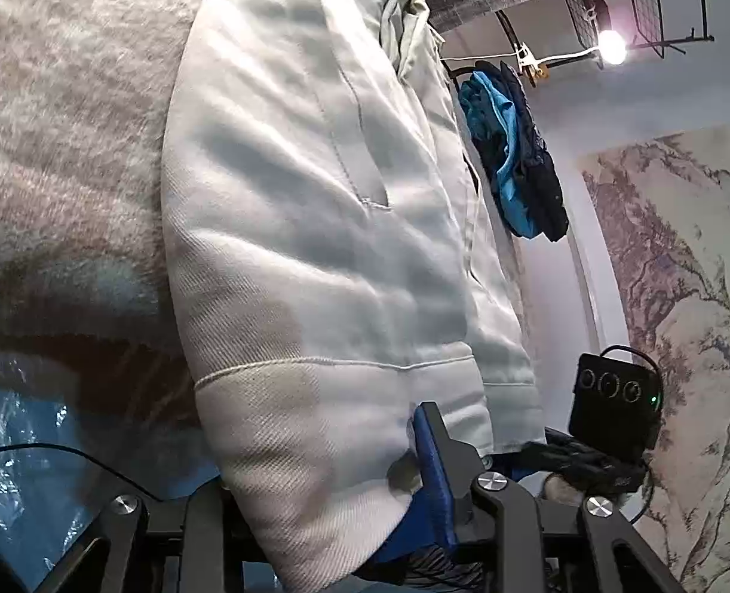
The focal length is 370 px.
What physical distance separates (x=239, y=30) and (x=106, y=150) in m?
0.07

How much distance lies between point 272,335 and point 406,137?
0.419ft

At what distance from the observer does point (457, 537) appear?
6.8 centimetres

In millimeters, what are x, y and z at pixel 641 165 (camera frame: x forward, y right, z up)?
(1137, 1117, 549)

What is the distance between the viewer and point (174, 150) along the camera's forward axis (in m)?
0.09

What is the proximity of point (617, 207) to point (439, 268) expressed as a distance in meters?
1.42

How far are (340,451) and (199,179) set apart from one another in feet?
0.26

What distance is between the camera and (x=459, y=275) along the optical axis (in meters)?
0.16

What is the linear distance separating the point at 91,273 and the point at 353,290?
0.259 ft

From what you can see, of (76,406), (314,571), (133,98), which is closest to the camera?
(314,571)

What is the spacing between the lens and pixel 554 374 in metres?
1.16

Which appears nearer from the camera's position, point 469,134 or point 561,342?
point 469,134

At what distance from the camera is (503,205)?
639 mm

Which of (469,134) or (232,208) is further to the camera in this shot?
(469,134)

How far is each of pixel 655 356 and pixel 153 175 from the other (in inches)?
53.54

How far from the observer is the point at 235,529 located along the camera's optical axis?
0.07m

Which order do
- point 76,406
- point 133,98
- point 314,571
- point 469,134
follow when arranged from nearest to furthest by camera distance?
point 314,571, point 133,98, point 76,406, point 469,134

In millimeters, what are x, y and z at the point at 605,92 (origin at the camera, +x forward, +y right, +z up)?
(1319, 1149, 999)

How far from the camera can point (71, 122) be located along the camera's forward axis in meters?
0.08

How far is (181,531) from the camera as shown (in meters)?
0.07

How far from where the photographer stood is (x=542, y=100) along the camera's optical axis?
152.1cm

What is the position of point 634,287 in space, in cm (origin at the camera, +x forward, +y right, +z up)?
(106.0, 94.3, 4.6)

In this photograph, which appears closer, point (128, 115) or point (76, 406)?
point (128, 115)
